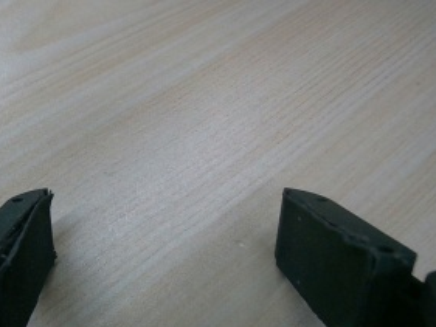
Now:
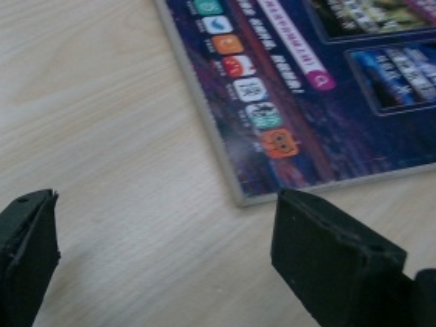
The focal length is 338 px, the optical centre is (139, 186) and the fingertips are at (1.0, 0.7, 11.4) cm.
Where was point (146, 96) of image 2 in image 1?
[159, 42]
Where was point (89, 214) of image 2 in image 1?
[100, 167]
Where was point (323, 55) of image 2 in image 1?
out of view
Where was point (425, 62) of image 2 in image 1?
out of view
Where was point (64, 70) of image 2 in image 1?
[70, 15]
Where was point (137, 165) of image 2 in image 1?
[151, 114]
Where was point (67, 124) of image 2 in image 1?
[74, 73]
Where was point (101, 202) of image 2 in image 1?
[113, 154]
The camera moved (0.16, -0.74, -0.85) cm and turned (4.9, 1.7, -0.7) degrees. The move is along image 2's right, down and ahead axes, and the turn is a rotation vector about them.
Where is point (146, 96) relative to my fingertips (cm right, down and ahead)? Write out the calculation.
Same point in image 1: (159, 42)
Lens distortion: small
With the camera's turn undone = (159, 42) rotated by (-4.9, -1.7, 0.7) degrees = (150, 75)
Disparity in y = 75 - 96 = -21 px
Pixels from centre = 75 - 186 = -111 px
Depth = (focal length * move down - pixels from centre * move ahead) / disparity = (338 * (-0.74) - (-111) * (-0.85)) / (-21) = (-250.12 - 94.35) / (-21) = -344.47 / (-21) = 16.4 cm
Right of the camera = (x - centre x) * depth / focal length = (146 - 139) * 16.4 / 338 = 0.3 cm
Down from the camera = (y - centre y) * depth / focal length = (96 - 186) * 16.4 / 338 = -4.4 cm
From the fingertips = (right, down, depth) - fingertips = (0.3, -4.4, 16.4) - (1.0, 0.7, 11.4) = (-0.7, -5.1, 5.0) cm
If I closed now, would that point be between the fingertips? no
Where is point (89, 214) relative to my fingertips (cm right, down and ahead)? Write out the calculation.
Same point in image 1: (100, 167)
Lens distortion: small
With the camera's turn undone = (100, 167) rotated by (-4.9, -1.7, 0.7) degrees = (90, 195)
Disparity in y = 195 - 214 = -19 px
Pixels from centre = 195 - 186 = 9 px
Depth = (focal length * move down - pixels from centre * move ahead) / disparity = (338 * (-0.74) - 9 * (-0.85)) / (-19) = (-250.12 - (-7.65)) / (-19) = -242.47 / (-19) = 12.8 cm
Right of the camera = (x - centre x) * depth / focal length = (89 - 139) * 12.8 / 338 = -1.9 cm
Down from the camera = (y - centre y) * depth / focal length = (214 - 186) * 12.8 / 338 = 1.1 cm
From the fingertips = (right, down, depth) - fingertips = (-1.9, 1.1, 12.8) - (1.0, 0.7, 11.4) = (-2.9, 0.4, 1.4) cm
If I closed now, would that point be between the fingertips? maybe
